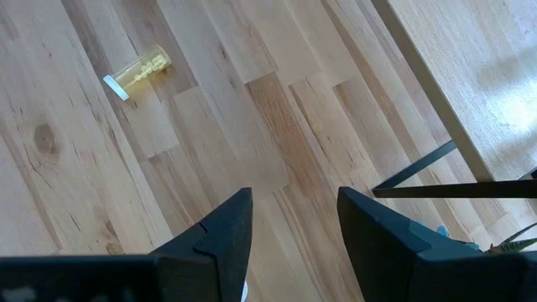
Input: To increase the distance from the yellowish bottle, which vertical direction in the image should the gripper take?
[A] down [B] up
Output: [A]
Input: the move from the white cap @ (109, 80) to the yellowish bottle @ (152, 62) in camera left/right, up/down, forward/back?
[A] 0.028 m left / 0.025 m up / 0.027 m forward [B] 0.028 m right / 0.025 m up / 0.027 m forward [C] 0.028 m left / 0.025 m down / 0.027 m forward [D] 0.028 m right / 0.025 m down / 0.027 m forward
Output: [B]
